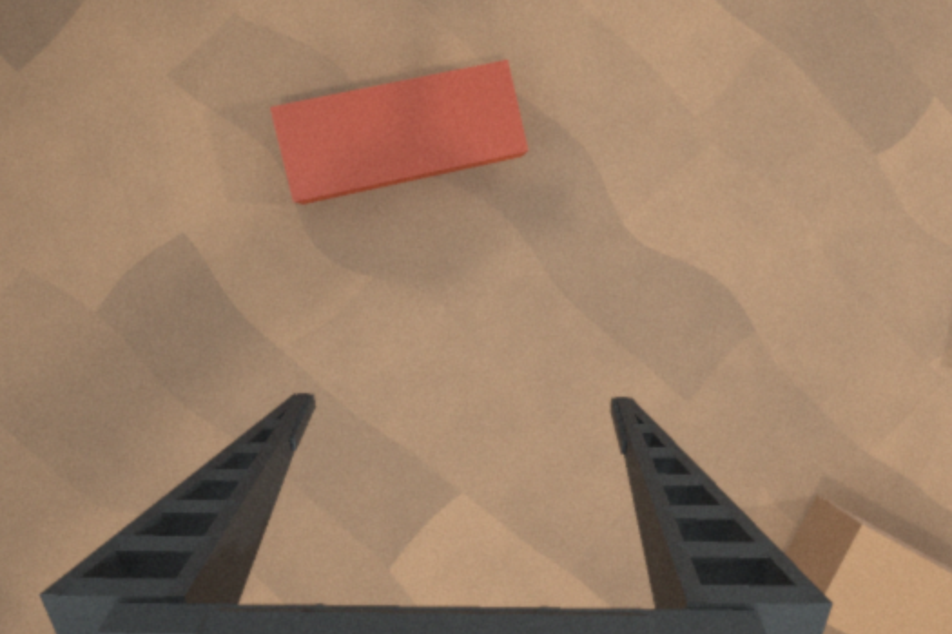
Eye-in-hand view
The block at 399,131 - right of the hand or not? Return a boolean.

False

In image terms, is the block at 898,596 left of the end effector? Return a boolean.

False

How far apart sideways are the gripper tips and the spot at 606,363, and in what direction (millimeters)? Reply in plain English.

With respect to the gripper tips, the lateral displacement of the spot at 606,363 is 65 millimeters to the right.

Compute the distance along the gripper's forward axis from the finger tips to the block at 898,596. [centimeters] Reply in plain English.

Projected onto the approach axis, the distance from the fingertips to the block at 898,596 comes to 8.0 centimeters.

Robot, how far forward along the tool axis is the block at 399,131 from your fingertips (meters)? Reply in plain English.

Along the gripper's pointing direction, the block at 399,131 lies ahead of the fingertips by 0.153 meters.

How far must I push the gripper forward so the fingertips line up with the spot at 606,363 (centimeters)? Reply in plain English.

The approach-axis offset between the TCP and the spot at 606,363 is 14.1 centimeters.

